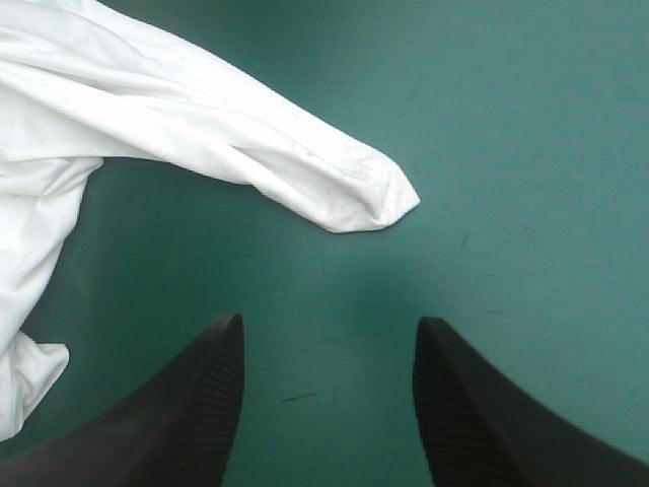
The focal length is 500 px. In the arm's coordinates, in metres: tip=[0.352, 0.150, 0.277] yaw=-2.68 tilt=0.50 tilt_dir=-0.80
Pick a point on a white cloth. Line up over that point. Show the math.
White cloth: pixel (97, 83)
Where the gripper would land: (373, 308)
Error right in the image ~ -0.189 m
Error up in the image ~ 0.147 m
Image right, in the arm's axes = (cos(yaw), sin(yaw)) = (cos(-2.68), sin(-2.68)) = (-0.895, -0.445)
Image up, in the arm's axes = (-sin(yaw), cos(yaw)) = (0.445, -0.895)
Move = error right * image right + error up * image up = -0.189 * (-0.895, -0.445) + 0.147 * (0.445, -0.895) = (0.235, -0.047) m
Goal = tip + move = (0.352, 0.150) + (0.235, -0.047) = (0.587, 0.103) m
Distance to move = sqrt(0.235**2 + (-0.047)**2) = 0.240 m
Already lined up (within 0.02 m)? 0.240 >= 0.02, so no
